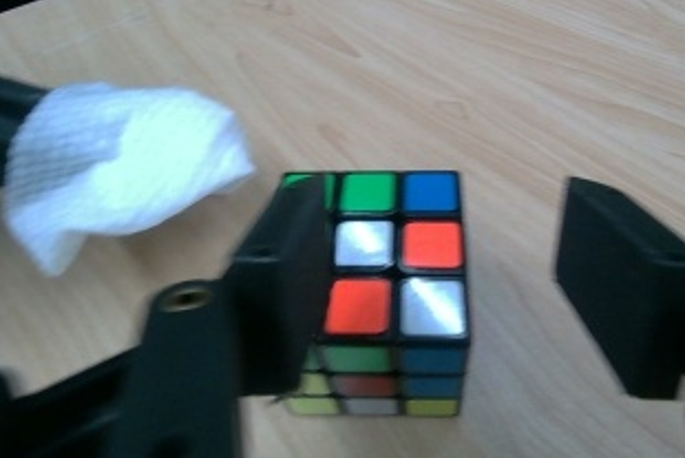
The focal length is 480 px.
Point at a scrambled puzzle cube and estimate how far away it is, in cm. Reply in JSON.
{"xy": [390, 350], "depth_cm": 9.8}
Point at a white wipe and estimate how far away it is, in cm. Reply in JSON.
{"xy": [122, 153], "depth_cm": 14.8}
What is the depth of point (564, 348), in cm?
16.5
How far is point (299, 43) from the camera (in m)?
0.301
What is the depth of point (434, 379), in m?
0.128
